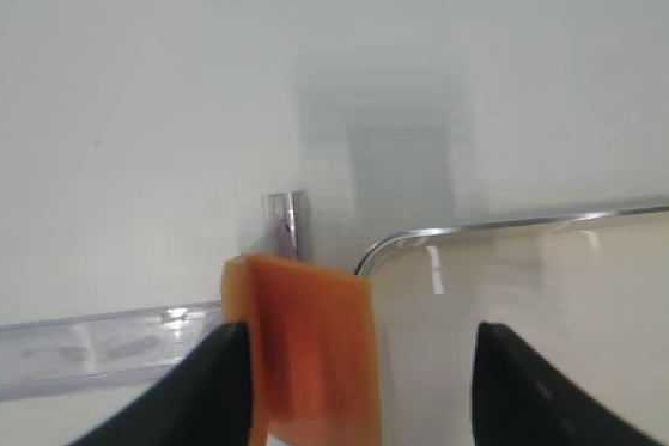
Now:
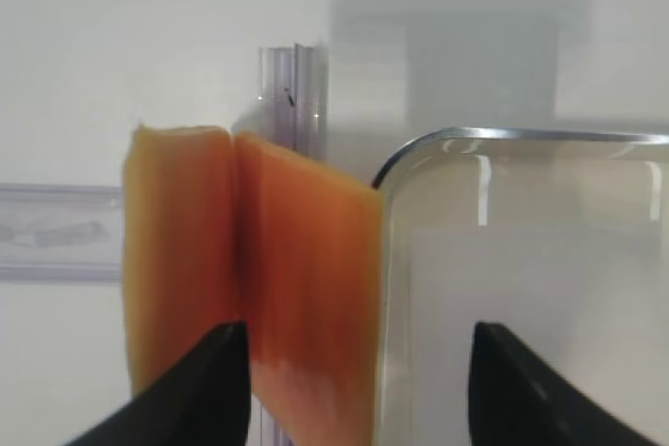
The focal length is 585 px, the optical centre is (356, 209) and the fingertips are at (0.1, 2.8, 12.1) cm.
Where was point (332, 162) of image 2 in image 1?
[321, 266]
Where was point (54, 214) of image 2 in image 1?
[121, 334]
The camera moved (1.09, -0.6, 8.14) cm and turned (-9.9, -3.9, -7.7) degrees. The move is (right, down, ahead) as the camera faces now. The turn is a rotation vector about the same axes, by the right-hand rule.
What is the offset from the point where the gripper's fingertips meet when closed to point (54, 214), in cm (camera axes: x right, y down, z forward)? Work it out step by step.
Match in image 1: (121, 334)
Lens distortion: small
With the camera's turn undone = (121, 334) rotated by (9.9, 3.9, 7.7) degrees = (162, 201)
Disparity in x = 162 - 54 = 108 px
Pixels from centre = 162 - 356 = -194 px
Depth = (focal length × move right - pixels from centre × move ahead) / disparity = (585 × 1.09 - (-194) × 8.14) / 108 = (637.65 - (-1579.16)) / 108 = 2216.81 / 108 = 20.5 cm
Right of the camera = (x - centre x) × depth / focal length = (54 - 356) × 20.5 / 585 = -10.6 cm
Down from the camera = (y - centre y) × depth / focal length = (214 - 209) × 20.5 / 585 = 0.2 cm
From the fingertips = (right, down, depth) - fingertips = (-10.6, 0.2, 20.5) - (0.1, 2.8, 12.1) = (-10.7, -2.6, 8.4) cm
If I closed now, would that point be between the fingertips? no
